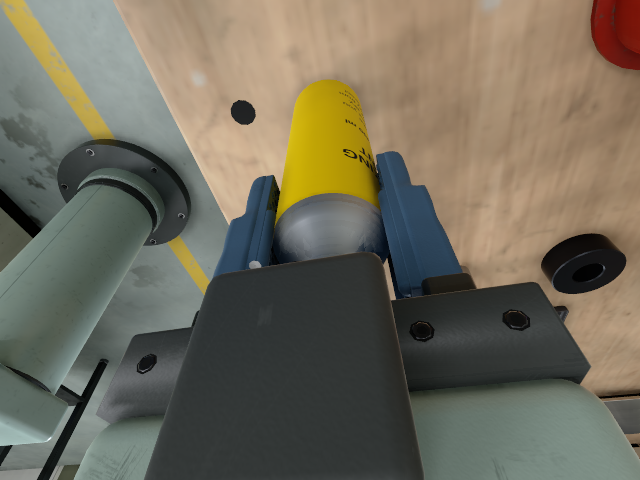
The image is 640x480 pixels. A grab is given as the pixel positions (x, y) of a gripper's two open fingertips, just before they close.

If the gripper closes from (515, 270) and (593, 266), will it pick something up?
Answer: No

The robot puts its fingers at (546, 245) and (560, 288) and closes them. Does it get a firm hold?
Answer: Yes

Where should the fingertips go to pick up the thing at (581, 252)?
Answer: [[535, 280], [625, 236]]

